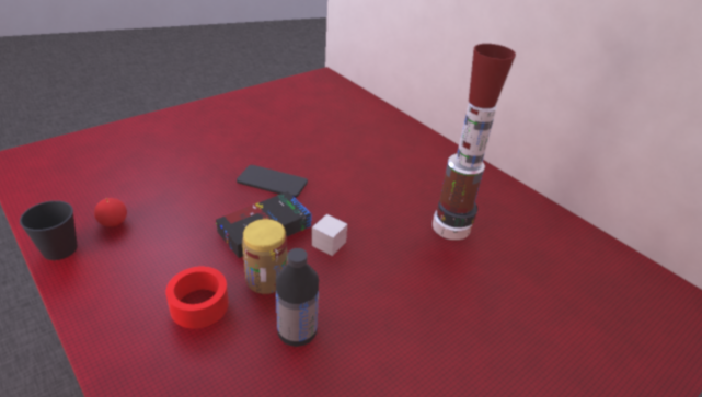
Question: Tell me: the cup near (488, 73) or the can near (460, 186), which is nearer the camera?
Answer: It's the cup.

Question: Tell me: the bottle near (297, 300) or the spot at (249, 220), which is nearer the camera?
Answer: It's the bottle near (297, 300).

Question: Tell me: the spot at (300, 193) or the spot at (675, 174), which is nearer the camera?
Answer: It's the spot at (675, 174).

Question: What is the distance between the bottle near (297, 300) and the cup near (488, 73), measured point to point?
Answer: Approximately 0.504 metres.

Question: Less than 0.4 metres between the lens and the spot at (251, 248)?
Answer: no

